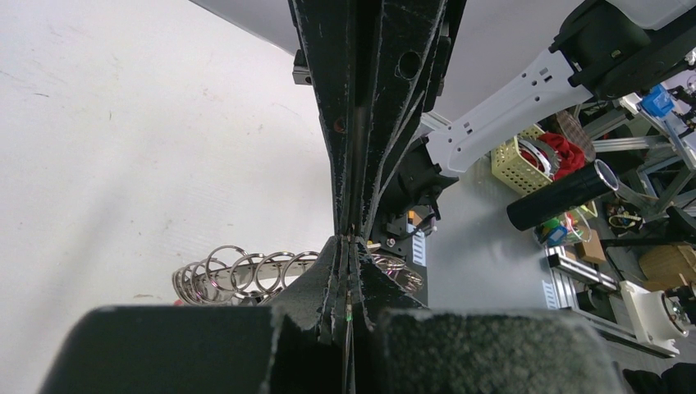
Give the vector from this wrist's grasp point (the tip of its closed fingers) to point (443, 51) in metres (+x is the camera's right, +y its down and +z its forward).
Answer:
(0.042, -0.085, 0.010)

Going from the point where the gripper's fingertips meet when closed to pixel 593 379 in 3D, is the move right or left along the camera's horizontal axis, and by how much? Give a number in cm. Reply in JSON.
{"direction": "right", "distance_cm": 2.2}

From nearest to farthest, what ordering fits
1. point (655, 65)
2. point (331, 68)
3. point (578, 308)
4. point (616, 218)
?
point (331, 68) < point (655, 65) < point (578, 308) < point (616, 218)

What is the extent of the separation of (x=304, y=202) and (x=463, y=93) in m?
0.488

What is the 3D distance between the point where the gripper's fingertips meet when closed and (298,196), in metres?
0.398

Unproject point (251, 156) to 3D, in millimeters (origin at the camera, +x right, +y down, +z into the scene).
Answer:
(-149, -64, 526)

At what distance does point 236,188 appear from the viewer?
490mm

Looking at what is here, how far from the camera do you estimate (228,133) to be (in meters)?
0.523

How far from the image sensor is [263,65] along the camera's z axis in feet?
2.054

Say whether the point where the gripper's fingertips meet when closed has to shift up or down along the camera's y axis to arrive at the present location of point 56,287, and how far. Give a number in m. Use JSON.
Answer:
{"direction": "down", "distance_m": 0.066}

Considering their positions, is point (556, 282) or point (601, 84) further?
point (556, 282)

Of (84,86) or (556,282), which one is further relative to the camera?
(556,282)

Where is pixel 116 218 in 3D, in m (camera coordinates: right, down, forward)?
(-0.263, 0.021, 0.392)

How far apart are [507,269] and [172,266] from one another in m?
0.625

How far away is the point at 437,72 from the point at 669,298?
3.505 ft

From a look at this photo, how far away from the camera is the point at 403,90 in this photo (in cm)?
13.6

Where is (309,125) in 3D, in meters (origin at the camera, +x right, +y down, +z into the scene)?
(-0.076, -0.130, 0.620)

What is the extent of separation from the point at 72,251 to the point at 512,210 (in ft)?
2.641

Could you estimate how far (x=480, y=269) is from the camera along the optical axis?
2.261 feet

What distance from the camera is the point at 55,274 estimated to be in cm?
34.2

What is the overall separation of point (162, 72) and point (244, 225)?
0.845 feet

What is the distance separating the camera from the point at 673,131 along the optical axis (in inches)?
98.94

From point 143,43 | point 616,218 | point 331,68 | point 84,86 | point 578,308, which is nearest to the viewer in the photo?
point 331,68

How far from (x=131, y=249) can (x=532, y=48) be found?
30.22 inches

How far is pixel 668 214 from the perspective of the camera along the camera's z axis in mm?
2807

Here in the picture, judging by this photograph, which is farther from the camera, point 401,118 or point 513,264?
point 513,264

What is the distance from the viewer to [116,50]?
19.19 inches
